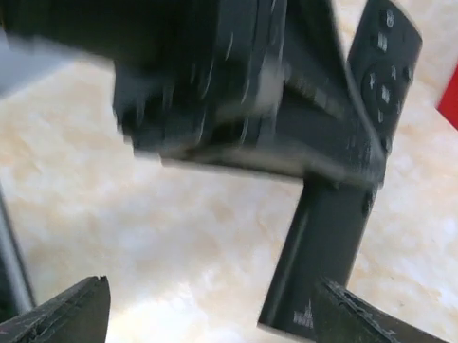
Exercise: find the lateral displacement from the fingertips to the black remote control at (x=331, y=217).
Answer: right: 5 cm
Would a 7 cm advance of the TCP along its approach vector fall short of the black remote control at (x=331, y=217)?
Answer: no
